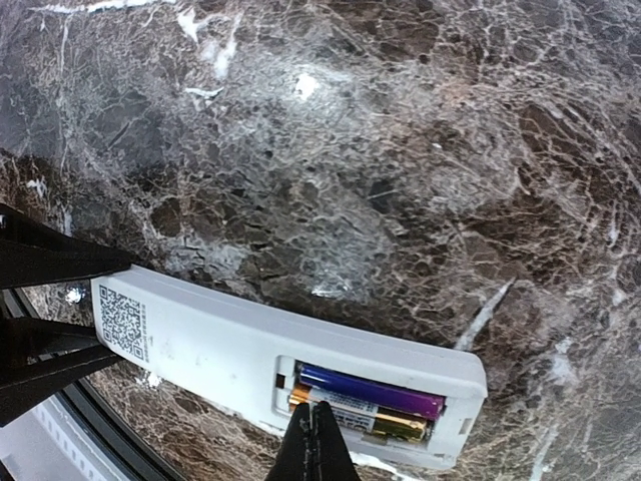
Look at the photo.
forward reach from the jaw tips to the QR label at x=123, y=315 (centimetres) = 3.1
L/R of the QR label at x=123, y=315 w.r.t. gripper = left
